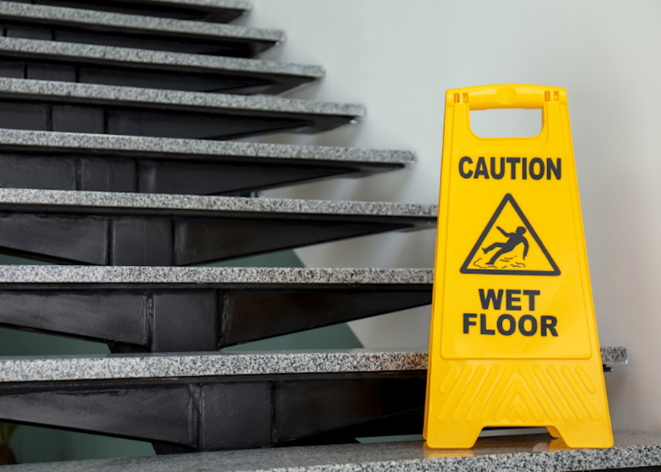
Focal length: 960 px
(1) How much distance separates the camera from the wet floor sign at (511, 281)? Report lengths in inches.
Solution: Maybe 64.4 inches.
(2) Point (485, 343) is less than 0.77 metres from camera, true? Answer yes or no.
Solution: No
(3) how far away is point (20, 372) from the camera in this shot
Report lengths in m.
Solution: 1.592 metres, roughly.
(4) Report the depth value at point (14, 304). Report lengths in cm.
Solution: It's about 180.8 centimetres away.
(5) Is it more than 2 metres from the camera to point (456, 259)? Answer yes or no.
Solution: No
